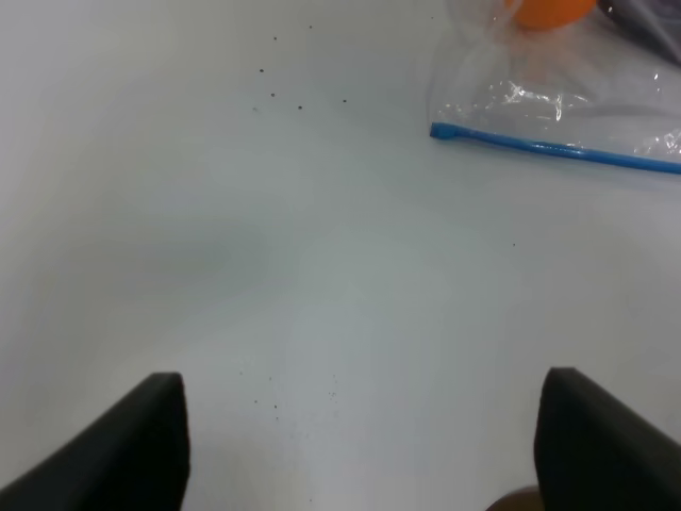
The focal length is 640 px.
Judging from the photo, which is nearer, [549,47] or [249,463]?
[249,463]

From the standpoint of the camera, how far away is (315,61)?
0.486 metres

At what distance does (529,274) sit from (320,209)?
0.143 meters

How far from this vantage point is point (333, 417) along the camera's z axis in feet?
1.238

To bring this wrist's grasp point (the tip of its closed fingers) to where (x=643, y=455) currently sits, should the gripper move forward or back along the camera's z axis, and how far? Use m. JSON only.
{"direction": "back", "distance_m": 0.035}

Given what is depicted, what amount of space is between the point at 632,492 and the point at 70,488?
74 mm

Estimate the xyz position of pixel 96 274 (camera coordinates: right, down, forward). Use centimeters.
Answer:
(-15.6, 0.9, 40.6)

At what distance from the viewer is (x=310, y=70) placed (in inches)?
18.98

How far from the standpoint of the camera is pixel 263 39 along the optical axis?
0.492 meters

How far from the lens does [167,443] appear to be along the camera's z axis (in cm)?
11.0

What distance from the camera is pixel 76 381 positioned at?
1.240 ft

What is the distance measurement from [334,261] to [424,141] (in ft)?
0.379

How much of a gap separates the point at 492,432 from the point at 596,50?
314 mm

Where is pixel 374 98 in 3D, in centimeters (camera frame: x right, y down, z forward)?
(2.0, -11.8, 47.5)

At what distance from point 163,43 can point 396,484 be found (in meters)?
0.354

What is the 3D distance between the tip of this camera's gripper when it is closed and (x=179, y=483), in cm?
3.6

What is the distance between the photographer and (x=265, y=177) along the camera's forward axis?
0.442m

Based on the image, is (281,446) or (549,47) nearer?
(281,446)

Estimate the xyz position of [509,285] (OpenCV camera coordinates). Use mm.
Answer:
(105, 17, 416)

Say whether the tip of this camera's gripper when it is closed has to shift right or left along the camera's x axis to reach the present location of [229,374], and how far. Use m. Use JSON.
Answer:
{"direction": "left", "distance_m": 0.073}

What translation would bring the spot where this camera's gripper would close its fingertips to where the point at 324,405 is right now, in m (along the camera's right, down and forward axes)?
(-0.017, 0.055, 0.256)

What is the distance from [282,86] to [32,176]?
182 millimetres

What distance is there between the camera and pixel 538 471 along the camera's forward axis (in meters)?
0.124

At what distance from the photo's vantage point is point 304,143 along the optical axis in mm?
456
